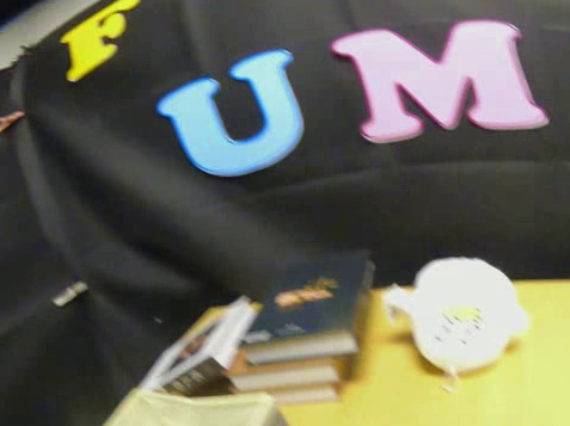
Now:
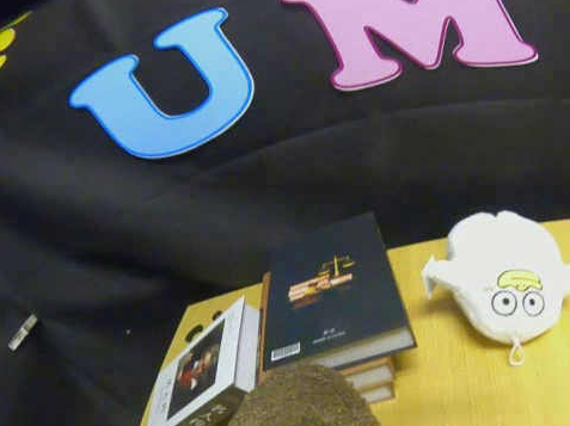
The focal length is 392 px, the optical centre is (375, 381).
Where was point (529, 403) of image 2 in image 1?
[449, 423]
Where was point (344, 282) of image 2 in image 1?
[323, 297]
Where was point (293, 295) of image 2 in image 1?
[281, 300]
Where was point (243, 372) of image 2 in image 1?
[221, 351]
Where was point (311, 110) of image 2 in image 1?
[342, 155]
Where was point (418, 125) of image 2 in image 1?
[432, 180]
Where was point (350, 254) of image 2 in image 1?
[336, 278]
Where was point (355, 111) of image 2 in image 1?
[377, 161]
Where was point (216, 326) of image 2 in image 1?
[219, 318]
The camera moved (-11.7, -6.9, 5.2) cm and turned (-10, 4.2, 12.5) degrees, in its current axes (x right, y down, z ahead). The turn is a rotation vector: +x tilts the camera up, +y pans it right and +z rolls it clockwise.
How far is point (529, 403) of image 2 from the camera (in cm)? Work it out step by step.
Same point in image 1: (449, 423)
Lens distortion: too large to triangulate
Depth ≈ 41.6 cm
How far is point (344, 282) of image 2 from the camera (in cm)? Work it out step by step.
Same point in image 1: (323, 297)
Lens distortion: too large to triangulate
Depth ≈ 45.5 cm
